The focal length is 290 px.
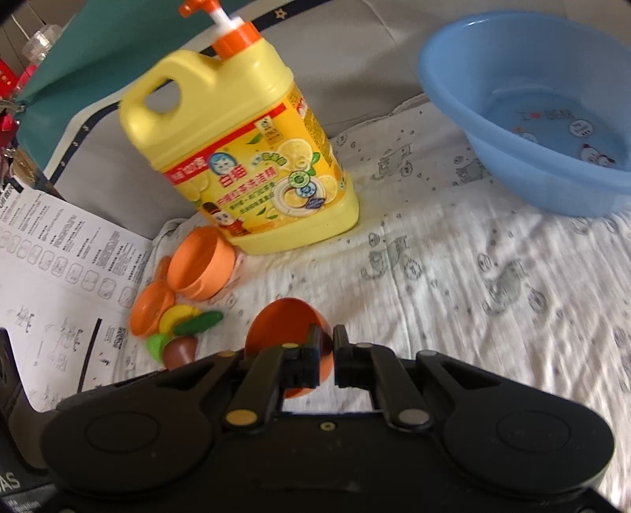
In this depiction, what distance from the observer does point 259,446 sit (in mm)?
48

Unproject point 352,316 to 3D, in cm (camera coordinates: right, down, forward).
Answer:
(2.1, 4.6, 23.8)

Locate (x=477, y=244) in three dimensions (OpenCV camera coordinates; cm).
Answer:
(12.4, -1.3, 21.8)

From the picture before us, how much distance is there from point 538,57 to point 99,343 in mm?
784

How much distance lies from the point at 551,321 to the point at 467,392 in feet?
0.53

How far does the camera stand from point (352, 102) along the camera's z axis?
1.042ft

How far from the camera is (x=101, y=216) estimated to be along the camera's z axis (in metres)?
0.52

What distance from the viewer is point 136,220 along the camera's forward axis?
52.0cm

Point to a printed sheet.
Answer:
(58, 276)

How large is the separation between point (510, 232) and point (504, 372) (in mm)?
113

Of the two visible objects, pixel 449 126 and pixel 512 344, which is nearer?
pixel 512 344

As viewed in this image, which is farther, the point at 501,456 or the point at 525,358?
the point at 525,358

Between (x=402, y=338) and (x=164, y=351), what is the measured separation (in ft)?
0.84

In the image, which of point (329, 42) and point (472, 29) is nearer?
point (472, 29)

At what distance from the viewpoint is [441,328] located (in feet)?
0.66

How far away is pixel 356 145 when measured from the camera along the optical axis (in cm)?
31.6

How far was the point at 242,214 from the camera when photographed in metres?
0.27

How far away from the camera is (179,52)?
16.2 cm
